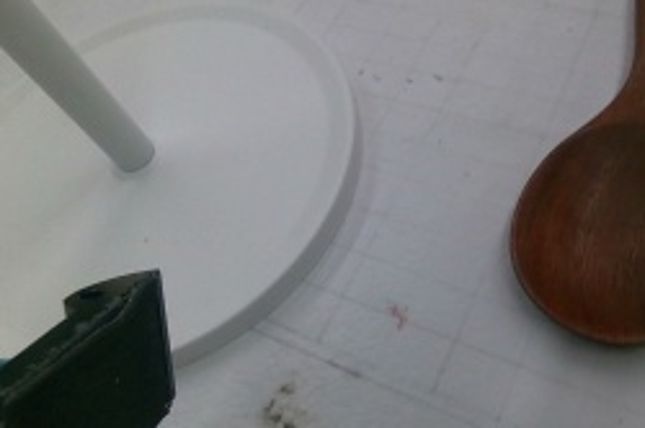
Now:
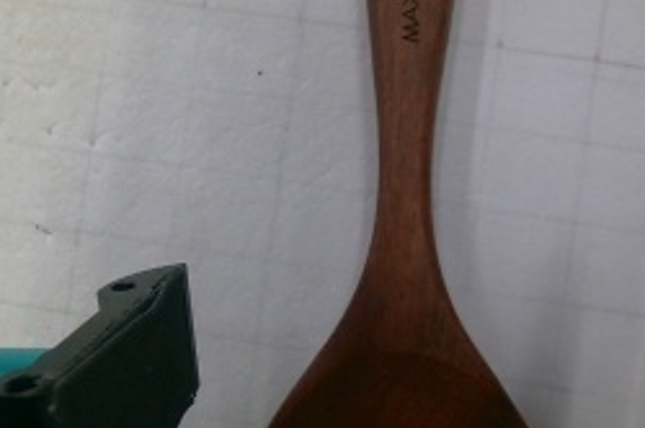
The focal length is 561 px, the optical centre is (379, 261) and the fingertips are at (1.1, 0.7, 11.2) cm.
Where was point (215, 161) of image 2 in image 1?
[537, 60]
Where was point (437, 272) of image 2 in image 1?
out of view
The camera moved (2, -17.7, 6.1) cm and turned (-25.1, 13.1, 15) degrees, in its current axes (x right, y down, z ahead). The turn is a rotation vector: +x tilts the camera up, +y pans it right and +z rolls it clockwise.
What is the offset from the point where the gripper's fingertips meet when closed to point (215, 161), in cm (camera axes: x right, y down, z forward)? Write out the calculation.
Same point in image 1: (537, 60)
Lens distortion: small
With the camera's turn undone = (537, 60) rotated by (25.1, -13.1, -15) degrees = (321, -312)
Parallax in y = -312 − 161 = -473 px
Pixels from centre = -312 − 261 = -573 px
Depth = (focal length × move down − pixels from centre × move ahead) / parallax = (561 × (-17.7) − (-573) × 6.1) / (-473) = (-9929.7 − (-3495.3)) / (-473) = -6434.4 / (-473) = 13.6 cm
Right of the camera = (x − centre x) × depth / focal length = (215 − 379) × 13.6 / 561 = -4.0 cm
Down from the camera = (y − centre y) × depth / focal length = (161 − 261) × 13.6 / 561 = -2.4 cm
From the fingertips = (right, down, depth) − fingertips = (-4.0, -2.4, 13.6) − (1.1, 0.7, 11.2) = (-5.1, -3.1, 2.4) cm
Would the fingertips close on that exact spot? no
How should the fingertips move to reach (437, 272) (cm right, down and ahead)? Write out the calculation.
Same point in image 1: out of view, so can't triangulate
Estimated depth ≈ 12.0 cm
Right of the camera = (x − centre x) × depth / focal length = (437 − 379) × 12.0 / 561 = 1.2 cm
Down from the camera = (y − centre y) × depth / focal length = (272 − 261) × 12.0 / 561 = 0.2 cm
From the fingertips = (right, down, depth) − fingertips = (1.2, 0.2, 12.0) − (1.1, 0.7, 11.2) = (0.1, -0.5, 0.8) cm
Would the fingertips close on that exact spot? maybe
